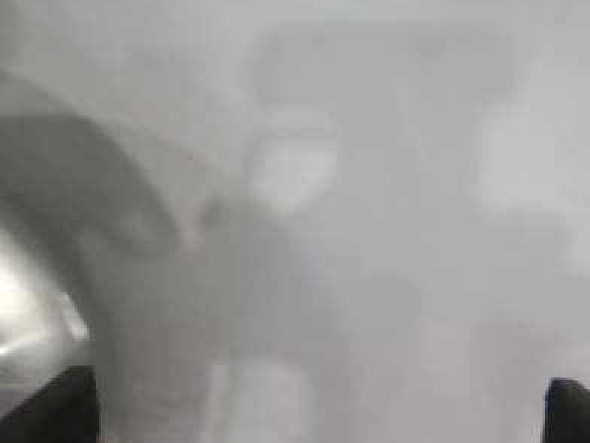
depth at the surface at (414, 323) (centimeters) = 30.3
the surface at (462, 47) z-depth (centimeters) = 29.6
estimated 3D distance, the surface at (222, 264) to the surface at (328, 433) (centimeters) = 8.0
the surface at (318, 388) distance from viewpoint (centimeters) = 30.8
the surface at (414, 323) → the surface at (318, 388) length (centimeters) = 4.7
